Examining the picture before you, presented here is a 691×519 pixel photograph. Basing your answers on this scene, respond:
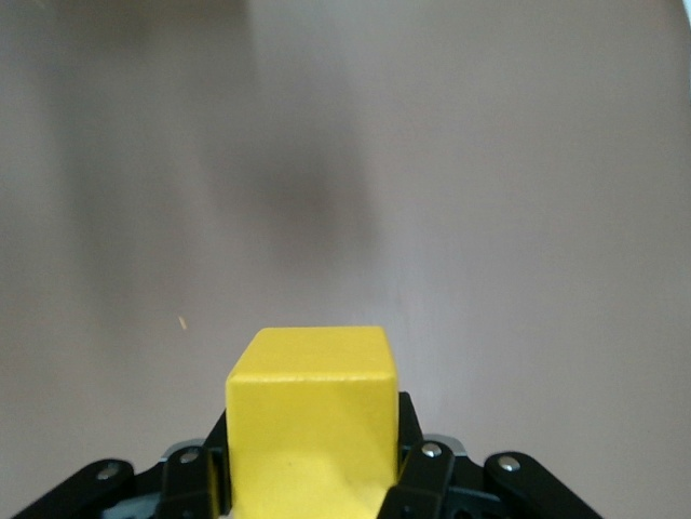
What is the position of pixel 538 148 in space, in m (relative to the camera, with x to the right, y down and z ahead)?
(0.170, -0.100, 0.371)

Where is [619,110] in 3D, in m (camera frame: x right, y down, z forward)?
(0.241, -0.133, 0.367)

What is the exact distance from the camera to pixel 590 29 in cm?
36.3

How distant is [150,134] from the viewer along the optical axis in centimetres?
37.4

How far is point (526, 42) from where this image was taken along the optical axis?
0.365 m

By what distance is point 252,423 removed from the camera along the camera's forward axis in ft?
0.399

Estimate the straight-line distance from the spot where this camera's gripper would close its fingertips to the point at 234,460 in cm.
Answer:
4.8

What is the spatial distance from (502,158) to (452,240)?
85 mm

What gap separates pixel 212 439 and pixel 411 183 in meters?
0.295

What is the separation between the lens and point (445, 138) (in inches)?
14.61

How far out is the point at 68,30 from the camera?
0.369 m

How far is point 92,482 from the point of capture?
102mm

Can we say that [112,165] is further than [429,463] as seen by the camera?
Yes

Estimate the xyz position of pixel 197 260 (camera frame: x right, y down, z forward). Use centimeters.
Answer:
(-13.8, -0.1, 38.0)

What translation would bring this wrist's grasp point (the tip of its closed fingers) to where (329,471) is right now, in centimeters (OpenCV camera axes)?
(0.5, 0.2, -4.1)

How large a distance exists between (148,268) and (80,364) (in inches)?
4.45

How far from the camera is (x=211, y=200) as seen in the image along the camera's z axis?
1.236ft

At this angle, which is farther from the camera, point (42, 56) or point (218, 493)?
point (42, 56)

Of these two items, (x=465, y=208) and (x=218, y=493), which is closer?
(x=218, y=493)

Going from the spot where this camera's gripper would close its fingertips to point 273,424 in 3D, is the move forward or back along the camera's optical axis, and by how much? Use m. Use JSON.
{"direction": "back", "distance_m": 0.042}

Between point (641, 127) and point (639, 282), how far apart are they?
13.9 cm

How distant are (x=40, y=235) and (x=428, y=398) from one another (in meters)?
0.388

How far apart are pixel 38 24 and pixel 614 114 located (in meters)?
0.518

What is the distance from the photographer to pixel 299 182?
37.5 centimetres

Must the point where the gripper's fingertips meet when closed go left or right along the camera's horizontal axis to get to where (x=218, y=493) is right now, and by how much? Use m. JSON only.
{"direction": "left", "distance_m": 0.026}
